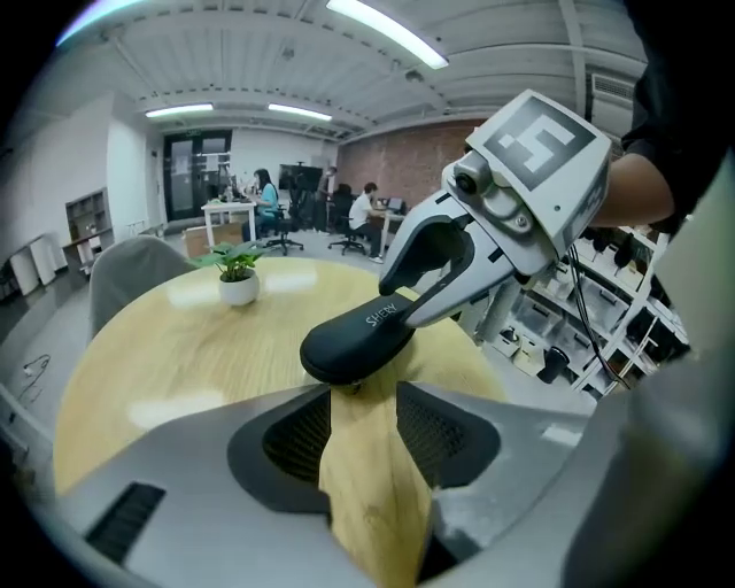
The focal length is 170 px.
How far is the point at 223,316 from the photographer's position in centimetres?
20.4

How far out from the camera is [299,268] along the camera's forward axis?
378 millimetres

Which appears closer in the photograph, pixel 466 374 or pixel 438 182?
pixel 466 374

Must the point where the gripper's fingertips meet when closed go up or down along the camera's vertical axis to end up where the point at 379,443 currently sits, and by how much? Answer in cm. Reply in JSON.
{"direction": "down", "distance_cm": 6.8}

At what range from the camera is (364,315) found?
0.173 metres

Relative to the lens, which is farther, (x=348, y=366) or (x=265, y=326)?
(x=265, y=326)

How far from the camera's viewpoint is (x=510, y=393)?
98.3 centimetres

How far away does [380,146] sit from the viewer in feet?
10.743

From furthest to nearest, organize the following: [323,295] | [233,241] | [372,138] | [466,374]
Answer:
[372,138] > [233,241] > [323,295] > [466,374]

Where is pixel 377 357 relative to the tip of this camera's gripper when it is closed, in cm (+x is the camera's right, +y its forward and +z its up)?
(0.1, 3.6, 0.0)

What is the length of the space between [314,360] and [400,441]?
10.1 cm

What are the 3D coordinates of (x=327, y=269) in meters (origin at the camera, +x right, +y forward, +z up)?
(-0.090, 0.394, 0.064)

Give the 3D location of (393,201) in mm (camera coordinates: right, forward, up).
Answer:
(506, 3060, 1822)

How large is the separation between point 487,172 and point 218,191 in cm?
296.7

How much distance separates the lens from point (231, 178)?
2.094 metres

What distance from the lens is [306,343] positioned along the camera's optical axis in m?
0.145

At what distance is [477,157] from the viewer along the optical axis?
86mm

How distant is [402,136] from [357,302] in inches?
164.86

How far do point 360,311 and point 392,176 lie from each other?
4.058 metres

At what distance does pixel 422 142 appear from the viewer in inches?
98.29

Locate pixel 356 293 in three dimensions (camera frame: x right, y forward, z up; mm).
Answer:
(-19, 321, 6)

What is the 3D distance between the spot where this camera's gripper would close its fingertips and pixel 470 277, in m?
0.094

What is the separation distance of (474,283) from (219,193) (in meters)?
2.983

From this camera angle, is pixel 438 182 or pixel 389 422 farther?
pixel 438 182

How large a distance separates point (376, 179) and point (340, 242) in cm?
189.0

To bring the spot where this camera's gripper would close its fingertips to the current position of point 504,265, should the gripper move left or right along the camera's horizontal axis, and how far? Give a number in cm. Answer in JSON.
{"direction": "right", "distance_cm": 8.6}

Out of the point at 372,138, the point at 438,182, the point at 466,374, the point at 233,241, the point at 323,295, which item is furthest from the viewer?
the point at 372,138
